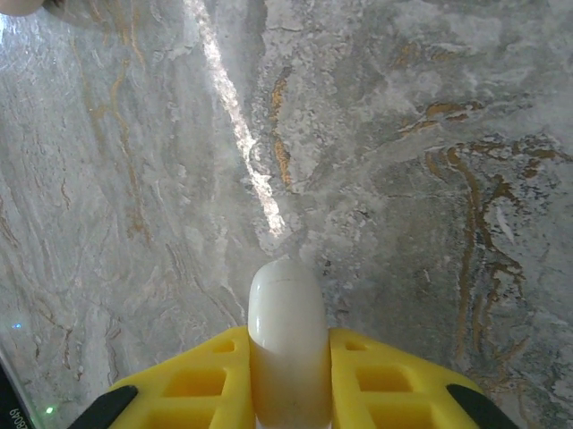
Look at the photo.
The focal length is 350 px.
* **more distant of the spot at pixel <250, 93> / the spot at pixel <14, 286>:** the spot at pixel <14, 286>
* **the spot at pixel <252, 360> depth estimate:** 80 mm
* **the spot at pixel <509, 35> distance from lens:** 83 mm
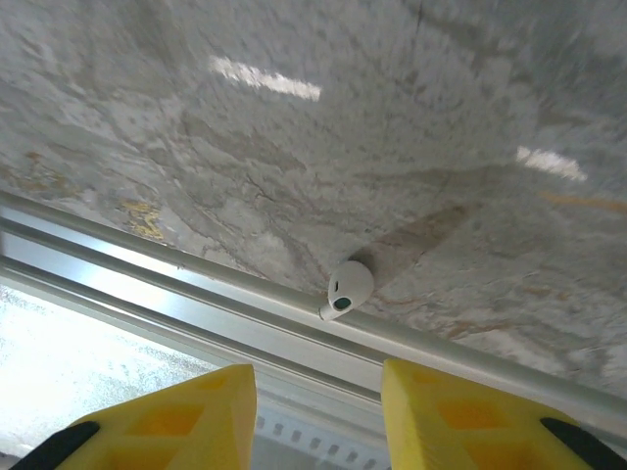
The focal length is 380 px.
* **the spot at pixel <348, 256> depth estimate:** 123 mm
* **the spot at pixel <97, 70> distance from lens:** 106 mm
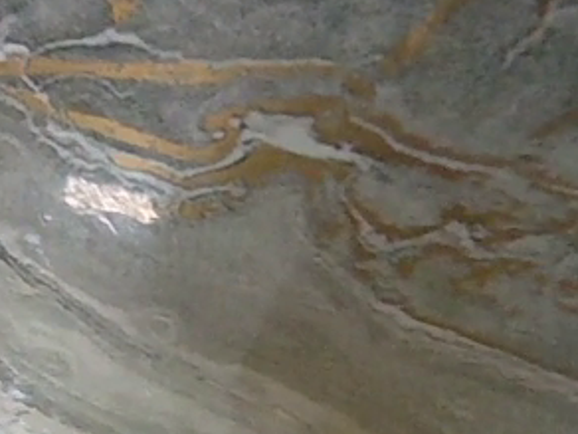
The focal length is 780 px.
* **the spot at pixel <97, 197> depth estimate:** 78 mm
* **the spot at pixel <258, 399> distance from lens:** 85 mm
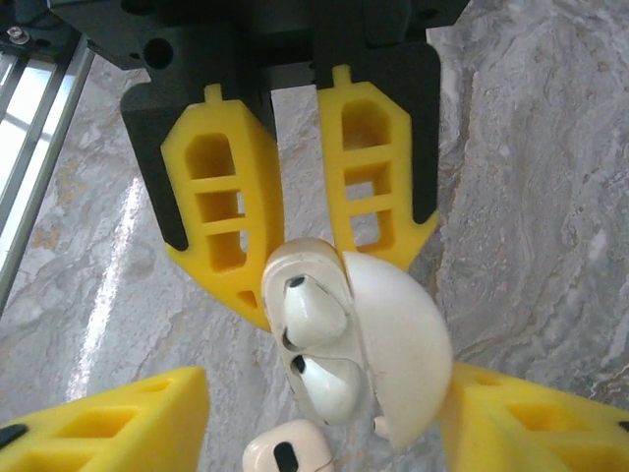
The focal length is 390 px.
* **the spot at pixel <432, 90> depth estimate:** 79 mm
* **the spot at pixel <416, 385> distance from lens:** 77 mm
